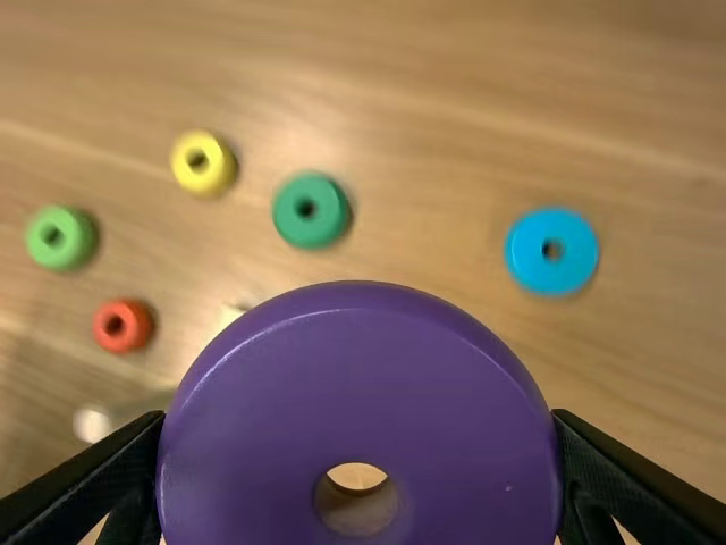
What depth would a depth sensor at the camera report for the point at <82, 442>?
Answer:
Roughly 14.0 inches.
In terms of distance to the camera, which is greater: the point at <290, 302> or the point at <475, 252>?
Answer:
The point at <475, 252>.
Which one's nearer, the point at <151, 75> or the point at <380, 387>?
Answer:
The point at <380, 387>.
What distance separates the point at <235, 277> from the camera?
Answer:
Roughly 13.9 inches.
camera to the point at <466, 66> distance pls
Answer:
Roughly 13.6 inches.
